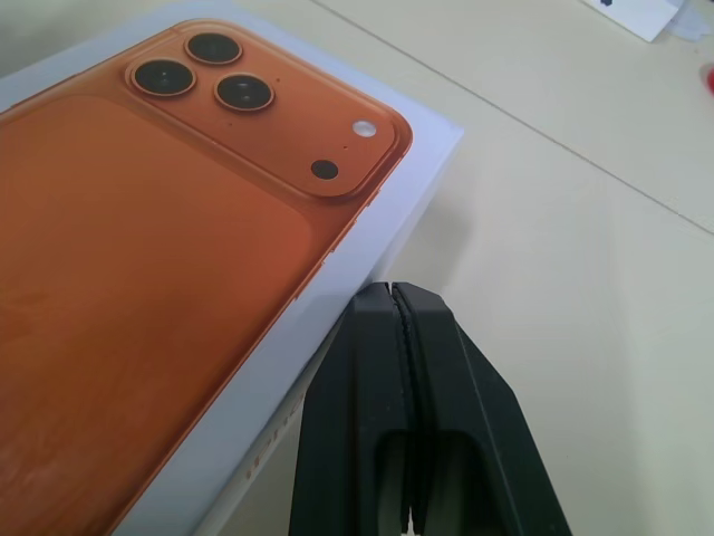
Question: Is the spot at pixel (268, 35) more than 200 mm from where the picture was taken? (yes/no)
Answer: No

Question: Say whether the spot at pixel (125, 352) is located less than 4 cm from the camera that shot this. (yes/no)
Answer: No

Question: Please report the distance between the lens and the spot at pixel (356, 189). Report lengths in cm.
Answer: Close to 10 cm.

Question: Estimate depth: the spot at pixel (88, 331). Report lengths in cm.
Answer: It's 8 cm away.

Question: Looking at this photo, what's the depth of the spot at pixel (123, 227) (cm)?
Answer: Roughly 9 cm.

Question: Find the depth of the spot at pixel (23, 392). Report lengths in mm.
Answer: That's 69 mm.

